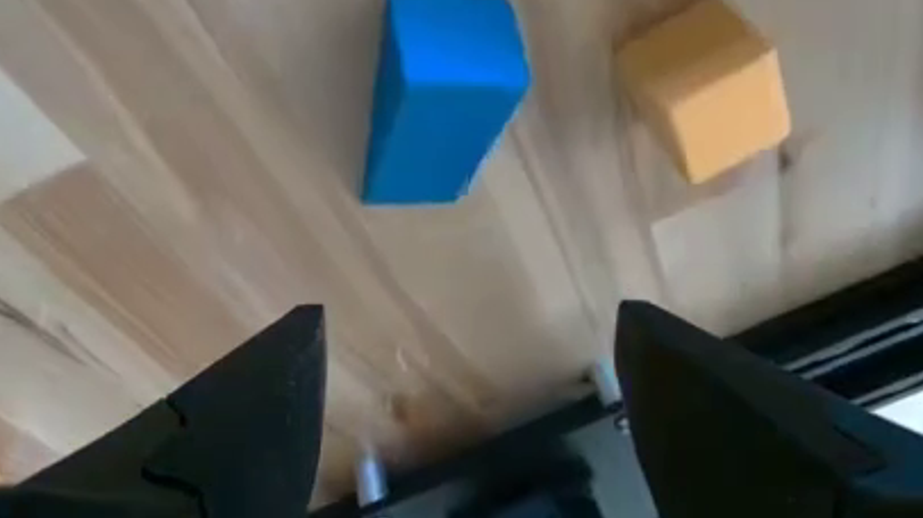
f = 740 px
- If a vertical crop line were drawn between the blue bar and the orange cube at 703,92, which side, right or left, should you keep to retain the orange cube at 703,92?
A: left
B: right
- B
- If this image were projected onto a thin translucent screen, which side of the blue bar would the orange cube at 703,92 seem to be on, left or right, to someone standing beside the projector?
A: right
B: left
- A
